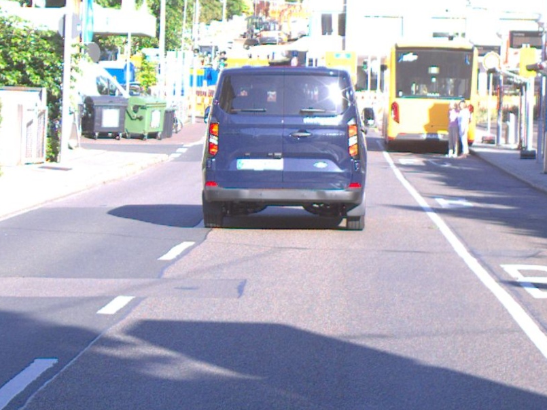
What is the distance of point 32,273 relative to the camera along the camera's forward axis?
21162 mm

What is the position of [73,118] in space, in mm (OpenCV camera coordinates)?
(-4450, -1912, 51754)

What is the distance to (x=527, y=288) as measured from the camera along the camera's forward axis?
66.0 ft

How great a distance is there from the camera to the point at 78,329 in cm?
1596

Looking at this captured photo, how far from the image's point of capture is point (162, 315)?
56.0 feet

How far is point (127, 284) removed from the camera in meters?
20.1

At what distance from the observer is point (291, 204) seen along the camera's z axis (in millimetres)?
27147

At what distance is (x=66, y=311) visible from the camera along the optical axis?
17.3 meters

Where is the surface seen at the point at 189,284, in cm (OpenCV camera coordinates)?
(-73, 69, 2013)

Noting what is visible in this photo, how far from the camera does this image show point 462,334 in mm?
16025

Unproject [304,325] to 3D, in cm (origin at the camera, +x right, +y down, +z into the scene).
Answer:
(21, 84, 1645)

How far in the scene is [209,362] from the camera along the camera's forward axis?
14181 mm

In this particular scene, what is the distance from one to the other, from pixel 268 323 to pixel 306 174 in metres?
10.5

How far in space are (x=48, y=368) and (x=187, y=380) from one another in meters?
0.91
